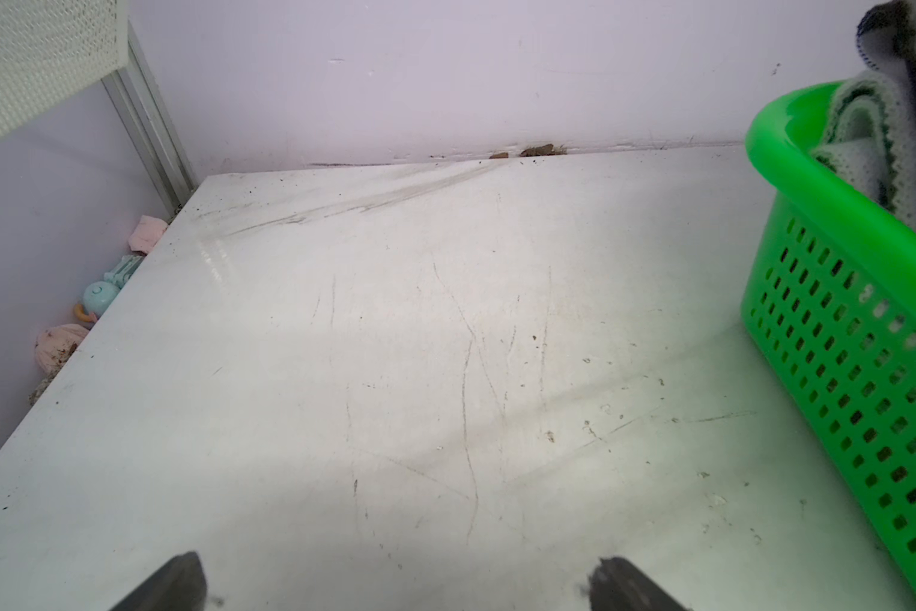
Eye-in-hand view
> How far left or right should I steer the arm to line up with the green basket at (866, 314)? [m]
Right: 0.17 m
> Report the green basket's offset above or below the gripper's aim line in the end effector's frame. [m]
Up: 0.03 m
> What is the depth gap between the gripper fingertips and the green basket, along the approach direction only? [m]
Roughly 0.08 m
